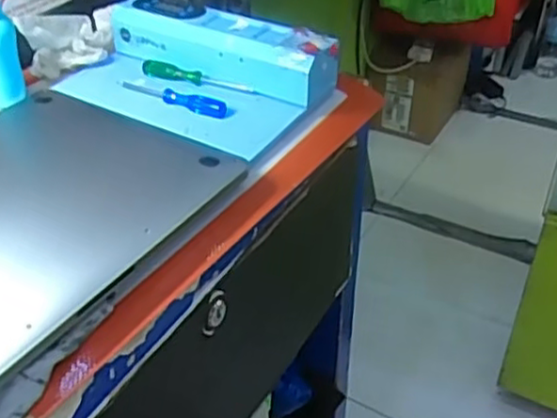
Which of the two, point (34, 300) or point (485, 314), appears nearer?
point (34, 300)

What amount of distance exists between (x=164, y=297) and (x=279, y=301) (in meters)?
0.241

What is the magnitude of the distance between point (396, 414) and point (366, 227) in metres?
0.554

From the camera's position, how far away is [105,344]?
390 mm

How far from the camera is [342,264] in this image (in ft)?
2.339

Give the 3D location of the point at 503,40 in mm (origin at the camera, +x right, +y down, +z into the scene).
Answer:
(621, -463, 1924)

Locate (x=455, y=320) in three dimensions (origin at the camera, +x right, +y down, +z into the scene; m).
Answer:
(0.381, 0.240, 1.482)

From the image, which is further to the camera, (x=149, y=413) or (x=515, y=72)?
(x=515, y=72)

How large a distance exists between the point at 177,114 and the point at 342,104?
0.145m

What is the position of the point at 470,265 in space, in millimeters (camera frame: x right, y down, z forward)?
(450, 131, 1617)

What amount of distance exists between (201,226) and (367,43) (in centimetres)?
155.6

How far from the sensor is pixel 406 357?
139.7cm

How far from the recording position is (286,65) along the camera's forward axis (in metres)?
0.554

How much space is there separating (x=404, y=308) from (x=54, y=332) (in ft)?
3.969

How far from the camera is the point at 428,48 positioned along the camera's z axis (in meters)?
1.988

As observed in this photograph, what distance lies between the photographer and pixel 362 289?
5.063 ft

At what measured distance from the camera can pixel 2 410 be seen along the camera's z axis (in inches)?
13.41

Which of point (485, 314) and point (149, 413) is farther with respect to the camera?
point (485, 314)

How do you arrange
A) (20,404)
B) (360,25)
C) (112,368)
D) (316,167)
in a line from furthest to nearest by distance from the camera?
1. (360,25)
2. (316,167)
3. (112,368)
4. (20,404)

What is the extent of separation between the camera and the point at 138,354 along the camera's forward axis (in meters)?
0.412

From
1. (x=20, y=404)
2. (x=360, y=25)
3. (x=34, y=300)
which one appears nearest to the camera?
(x=20, y=404)

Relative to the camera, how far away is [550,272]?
106.2 cm

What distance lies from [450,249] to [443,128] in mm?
584
